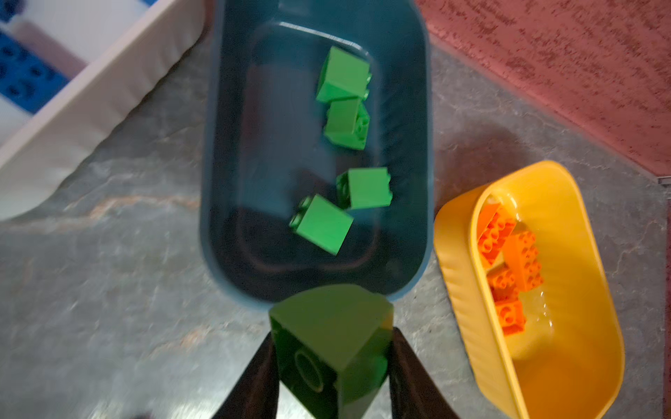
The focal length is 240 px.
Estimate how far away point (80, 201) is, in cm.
17.0
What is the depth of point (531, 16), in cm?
26.4
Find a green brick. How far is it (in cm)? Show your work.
Position in the image: (320, 221)
Endpoints: (298, 208), (345, 236)
Size in pixels = √((345 − 298)² + (236 − 208)²) = 55 px
Real size ≈ 4.5 cm
Distance from the camera = focal length × real size / size in pixels = 240 × 4.5 / 55 = 19.6 cm
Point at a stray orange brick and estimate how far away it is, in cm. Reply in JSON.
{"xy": [509, 310], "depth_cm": 25.7}
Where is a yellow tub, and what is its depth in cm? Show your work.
Position in the image: (550, 371)
Endpoints: (458, 324), (605, 279)
Size in pixels = √((605 − 458)² + (324 − 279)²) = 154 px
Real size ≈ 16.5 cm
Distance from the camera = focal length × real size / size in pixels = 240 × 16.5 / 154 = 25.7 cm
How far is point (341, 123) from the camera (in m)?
0.213
